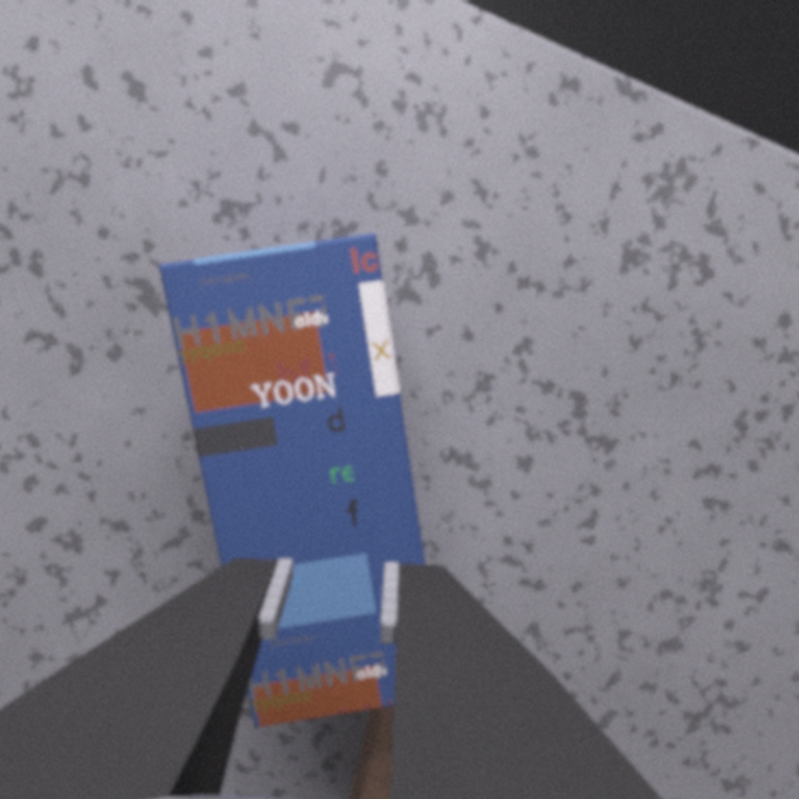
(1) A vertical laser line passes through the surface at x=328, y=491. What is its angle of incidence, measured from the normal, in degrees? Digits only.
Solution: 0
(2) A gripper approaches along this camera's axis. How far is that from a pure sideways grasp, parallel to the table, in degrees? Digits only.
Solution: 82
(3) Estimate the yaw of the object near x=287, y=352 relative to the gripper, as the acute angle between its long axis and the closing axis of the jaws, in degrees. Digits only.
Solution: 80
